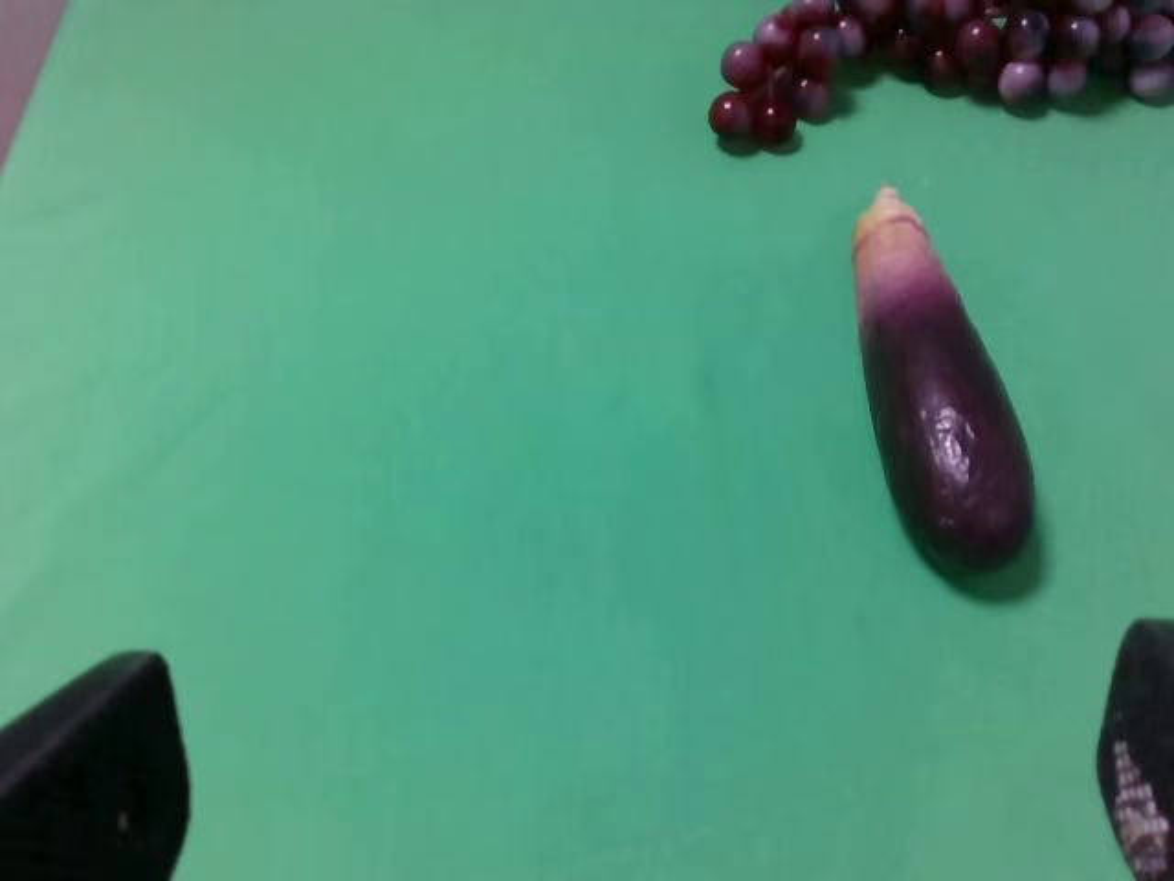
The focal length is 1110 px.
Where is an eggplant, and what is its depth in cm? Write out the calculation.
Position in the image: (941, 399)
Endpoints: (868, 398), (991, 363)
Span in the image = √((991 − 868)² + (398 − 363)²) = 128 px
Actual span ≈ 4.0 cm
Distance = focal length × actual span / span in the image = 1110 × 4.0 / 128 = 34.7 cm
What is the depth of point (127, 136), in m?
0.473
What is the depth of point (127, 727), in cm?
9.5
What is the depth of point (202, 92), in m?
0.485
